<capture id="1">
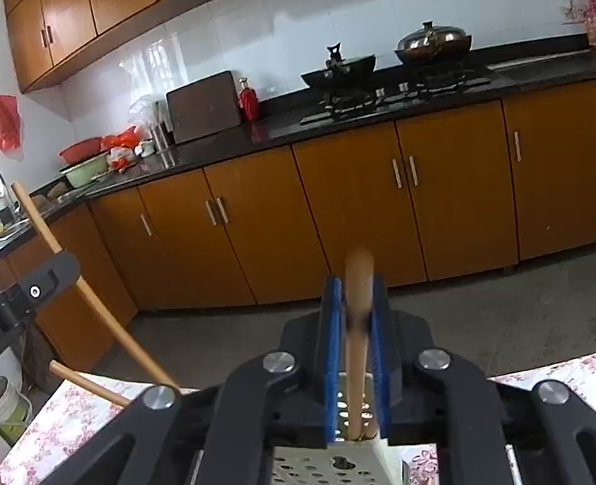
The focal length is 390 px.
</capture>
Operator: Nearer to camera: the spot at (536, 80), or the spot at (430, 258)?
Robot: the spot at (536, 80)
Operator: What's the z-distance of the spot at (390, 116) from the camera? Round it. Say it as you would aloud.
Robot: four feet
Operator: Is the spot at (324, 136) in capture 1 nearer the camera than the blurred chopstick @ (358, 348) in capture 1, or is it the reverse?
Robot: the blurred chopstick @ (358, 348) in capture 1
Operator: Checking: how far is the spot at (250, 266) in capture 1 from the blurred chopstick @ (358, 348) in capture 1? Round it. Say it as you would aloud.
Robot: five feet
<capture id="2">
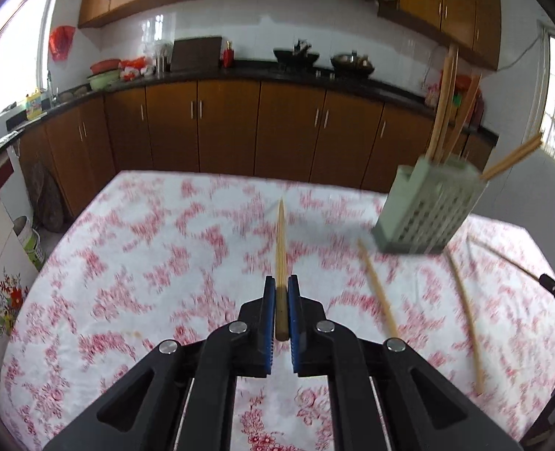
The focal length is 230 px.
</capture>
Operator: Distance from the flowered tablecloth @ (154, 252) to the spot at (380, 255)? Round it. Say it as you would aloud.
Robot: one foot
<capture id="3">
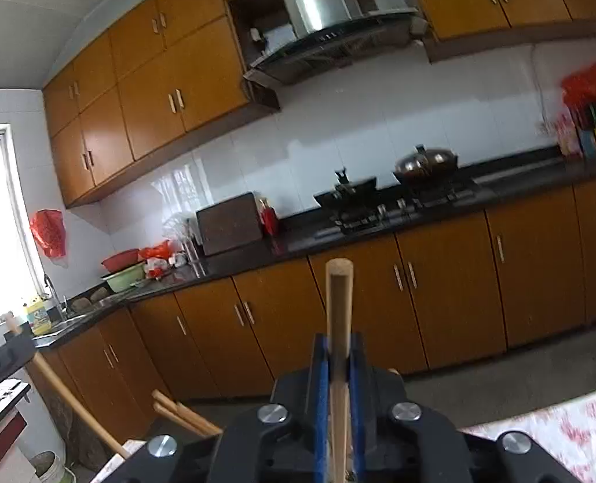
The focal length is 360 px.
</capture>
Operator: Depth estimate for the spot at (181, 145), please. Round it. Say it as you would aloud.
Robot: six feet
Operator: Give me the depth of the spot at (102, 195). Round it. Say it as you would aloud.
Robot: eight feet
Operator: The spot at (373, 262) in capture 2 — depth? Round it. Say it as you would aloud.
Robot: one foot
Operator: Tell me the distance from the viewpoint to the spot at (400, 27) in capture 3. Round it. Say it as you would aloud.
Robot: four feet
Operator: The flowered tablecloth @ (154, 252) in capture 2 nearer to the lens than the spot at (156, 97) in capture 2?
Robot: yes
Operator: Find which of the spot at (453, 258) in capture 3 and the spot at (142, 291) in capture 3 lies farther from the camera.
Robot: the spot at (142, 291) in capture 3
